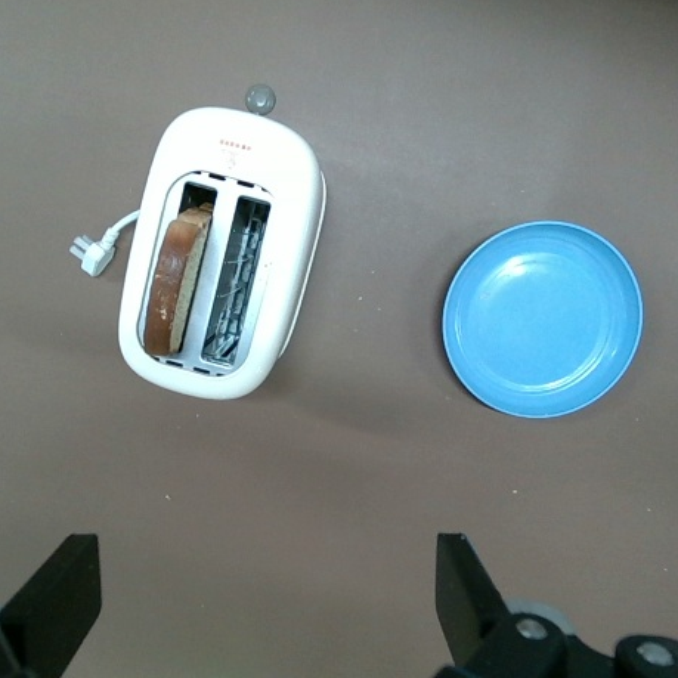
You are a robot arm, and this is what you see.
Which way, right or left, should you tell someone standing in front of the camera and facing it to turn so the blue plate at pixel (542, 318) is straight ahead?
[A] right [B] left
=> B
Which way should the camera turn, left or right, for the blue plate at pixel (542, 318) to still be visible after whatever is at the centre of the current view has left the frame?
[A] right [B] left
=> A
